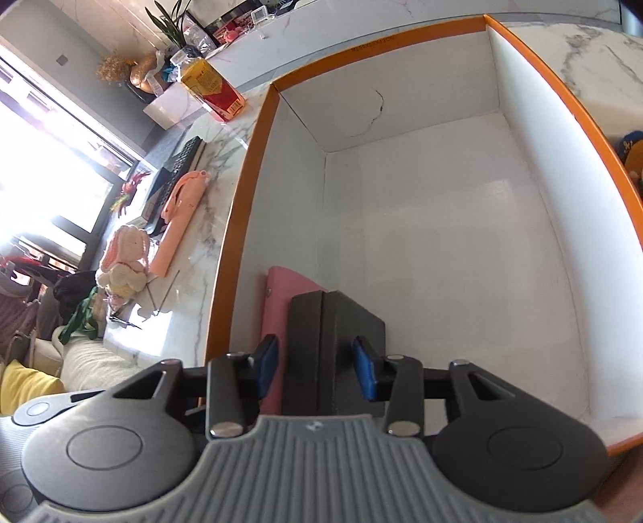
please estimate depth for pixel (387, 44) 19 cm
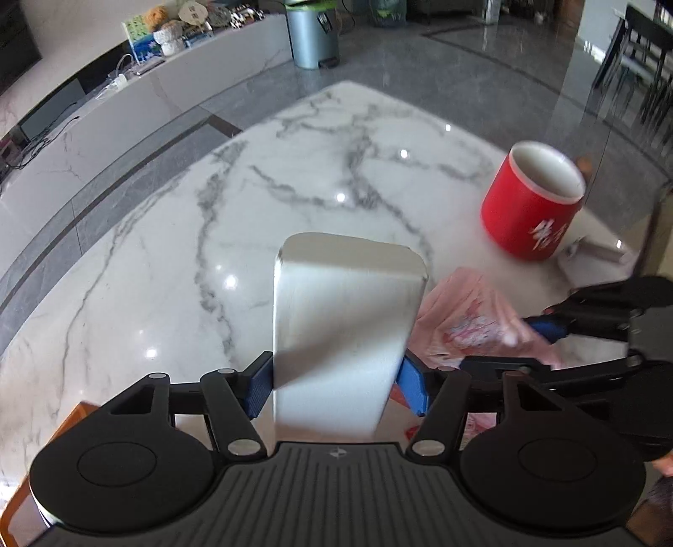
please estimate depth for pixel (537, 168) 27 cm
